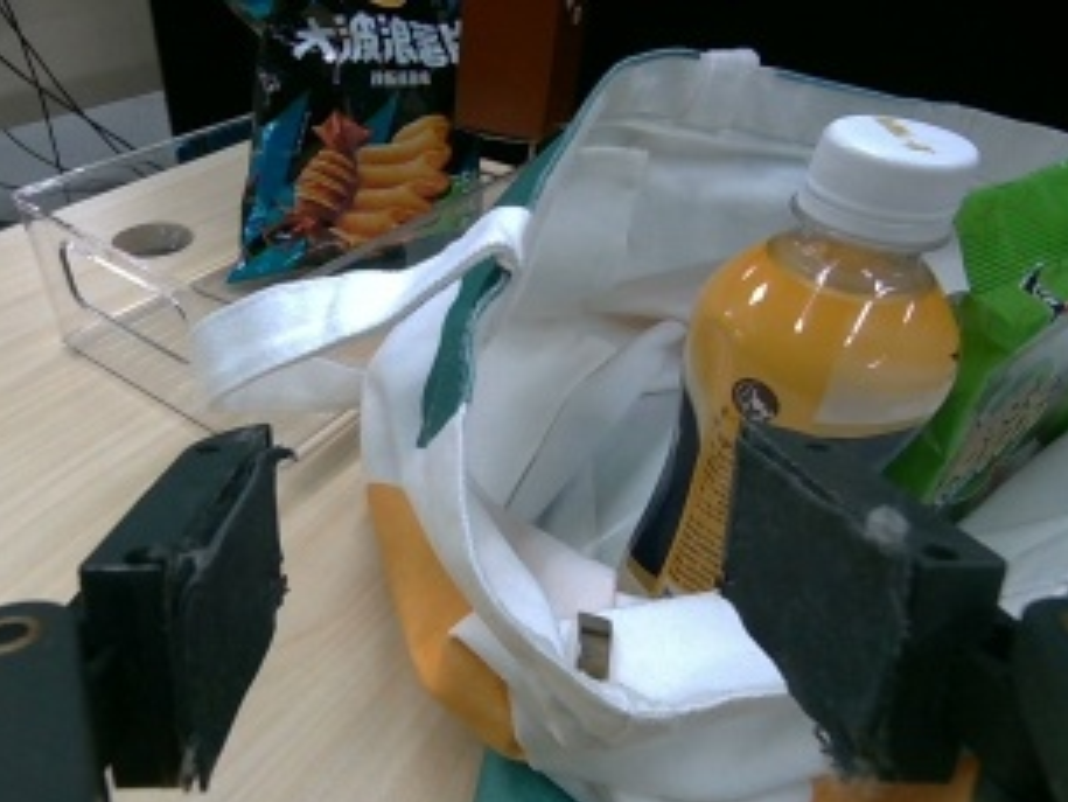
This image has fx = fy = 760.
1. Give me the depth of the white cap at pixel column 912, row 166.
~146 millimetres
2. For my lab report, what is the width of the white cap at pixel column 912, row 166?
~29 millimetres
